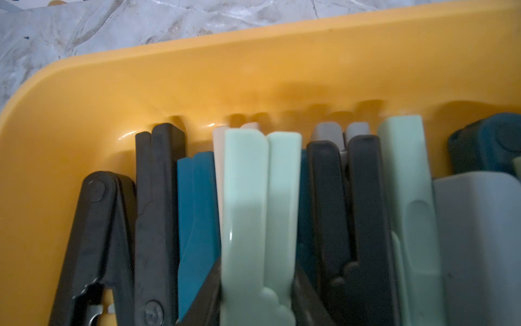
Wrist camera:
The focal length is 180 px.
Operator: From the jaws, how far left or right is the mint green pruning pliers located at (253, 198)?
Robot: Left: 0.2 centimetres
Operator: wrist cam: the mint green pruning pliers located at (253, 198) above or below the jaws' center line, how far
Robot: Up: 4.6 centimetres
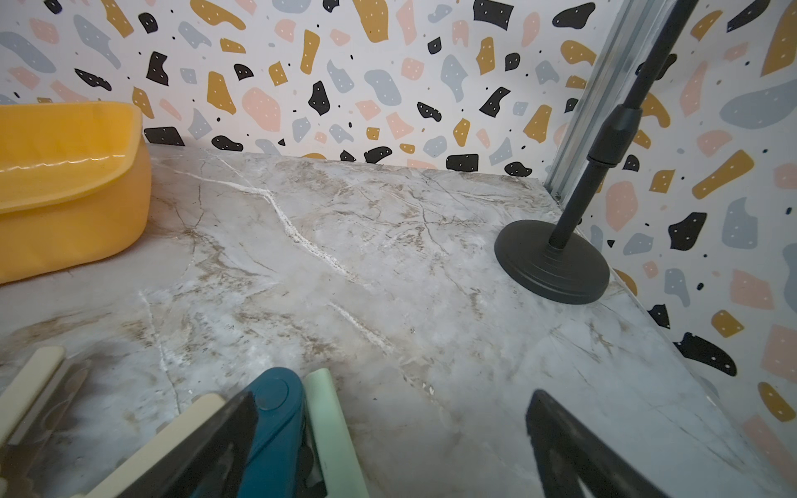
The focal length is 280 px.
Operator: From the jaws, how far left or right is the microphone stand located at (552, 263)?
Robot: Right: 15.8 centimetres
Operator: wrist cam: the teal plier located at (272, 413) above or below the jaws' center line, how far
Robot: Down: 4.3 centimetres
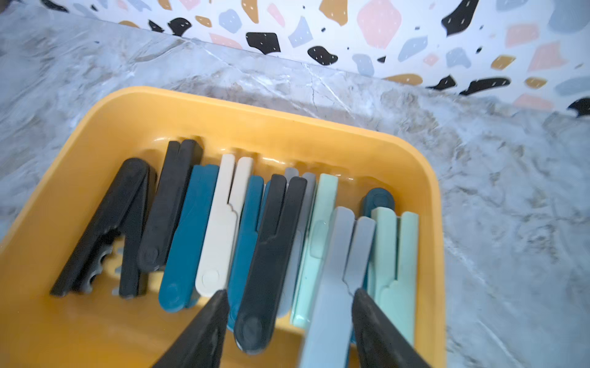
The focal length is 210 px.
Operator: From the jaws, how far left or right is the light grey pliers located at (335, 287)?
Robot: Right: 3.5 centimetres
